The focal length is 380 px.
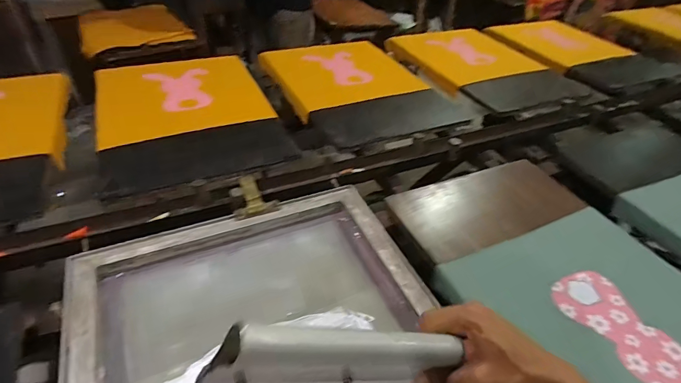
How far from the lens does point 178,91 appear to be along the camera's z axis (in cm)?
102.3

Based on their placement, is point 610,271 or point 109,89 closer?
point 610,271

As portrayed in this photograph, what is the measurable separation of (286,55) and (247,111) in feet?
1.213

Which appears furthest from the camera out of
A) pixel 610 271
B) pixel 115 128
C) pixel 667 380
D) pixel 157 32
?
pixel 157 32

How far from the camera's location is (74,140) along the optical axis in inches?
49.75

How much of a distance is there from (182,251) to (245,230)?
101 mm

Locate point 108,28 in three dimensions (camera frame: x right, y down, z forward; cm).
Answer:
(-100.8, -71.0, 166.3)

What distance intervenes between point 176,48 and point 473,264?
5.545 ft

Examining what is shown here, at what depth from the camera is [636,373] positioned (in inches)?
20.52

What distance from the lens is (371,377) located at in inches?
14.14

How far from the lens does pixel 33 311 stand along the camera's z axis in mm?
574

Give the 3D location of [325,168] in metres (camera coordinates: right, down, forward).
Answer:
(-0.032, -0.049, 0.829)

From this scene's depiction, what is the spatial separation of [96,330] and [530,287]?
618 millimetres

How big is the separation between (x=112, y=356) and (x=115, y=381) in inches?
1.22

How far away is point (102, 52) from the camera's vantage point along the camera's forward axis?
5.276 feet

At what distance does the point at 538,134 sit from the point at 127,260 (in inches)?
40.89

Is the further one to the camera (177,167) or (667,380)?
(177,167)

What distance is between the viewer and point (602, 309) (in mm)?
592

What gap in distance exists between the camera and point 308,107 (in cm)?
102.7

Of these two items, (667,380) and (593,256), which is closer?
(667,380)

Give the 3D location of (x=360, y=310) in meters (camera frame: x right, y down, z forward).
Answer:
(0.030, 0.176, 0.564)

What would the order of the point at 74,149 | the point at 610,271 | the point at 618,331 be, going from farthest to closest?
the point at 74,149 → the point at 610,271 → the point at 618,331

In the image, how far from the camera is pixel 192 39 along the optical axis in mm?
1821
